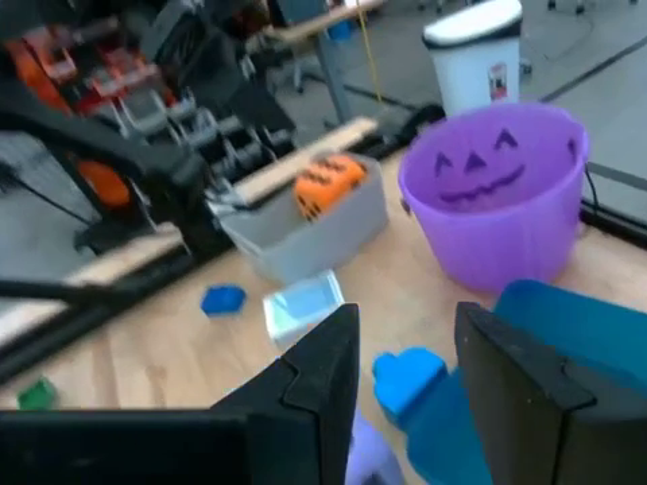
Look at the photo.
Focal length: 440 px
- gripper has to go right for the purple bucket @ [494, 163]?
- yes
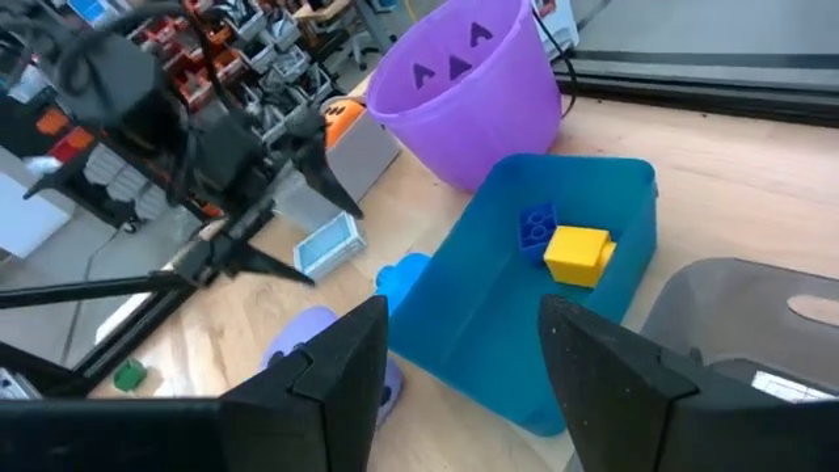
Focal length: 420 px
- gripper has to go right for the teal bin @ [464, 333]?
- yes
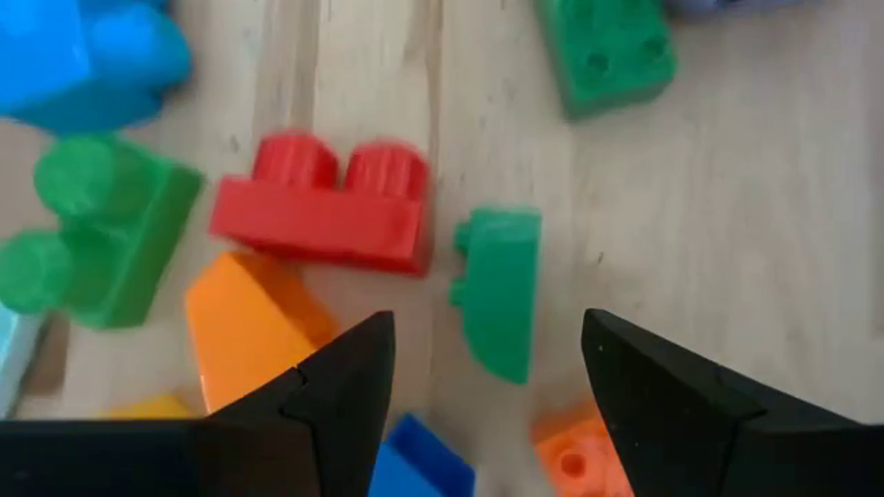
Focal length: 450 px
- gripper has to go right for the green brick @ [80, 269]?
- no
